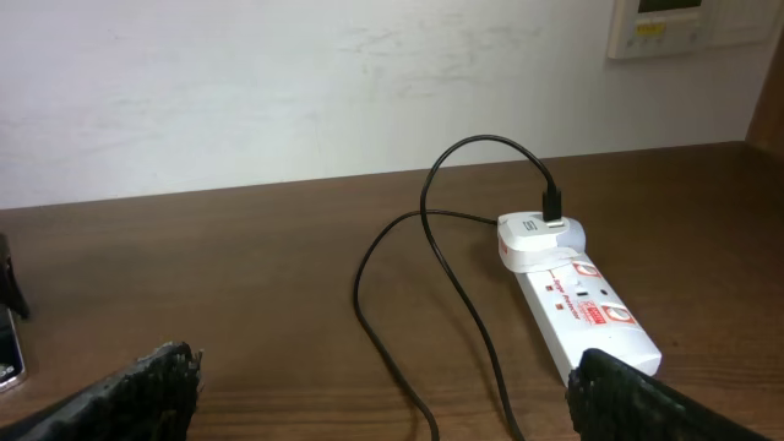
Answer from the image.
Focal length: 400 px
To reach the white adapter at x=586, y=320, the hand has to go right.
